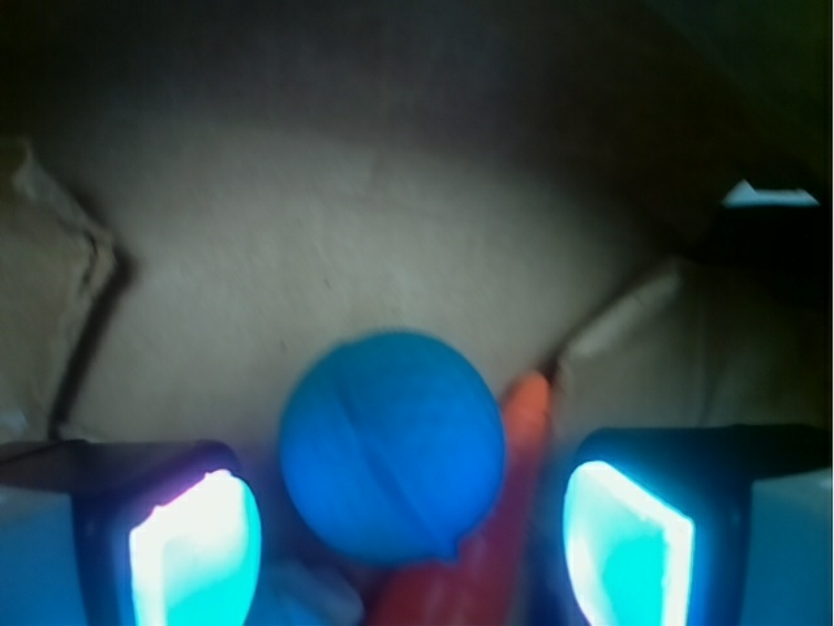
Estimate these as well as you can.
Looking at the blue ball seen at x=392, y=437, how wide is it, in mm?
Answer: 36 mm
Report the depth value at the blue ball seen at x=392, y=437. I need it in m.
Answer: 0.062 m
